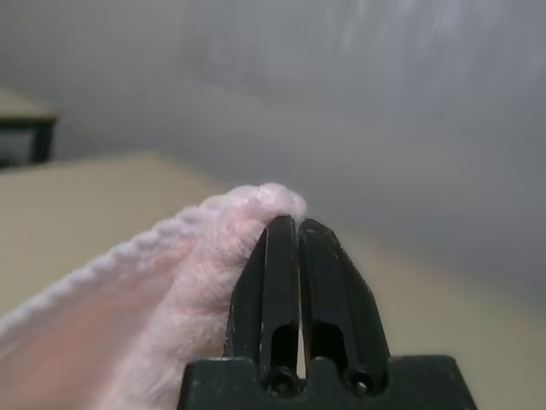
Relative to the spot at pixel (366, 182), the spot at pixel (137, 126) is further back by 0.29 m.
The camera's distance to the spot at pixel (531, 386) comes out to 0.65 m.
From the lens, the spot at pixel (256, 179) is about 1.44 m away.
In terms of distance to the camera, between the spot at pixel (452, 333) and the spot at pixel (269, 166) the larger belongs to the spot at pixel (269, 166).
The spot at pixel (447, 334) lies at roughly 0.73 m from the camera.
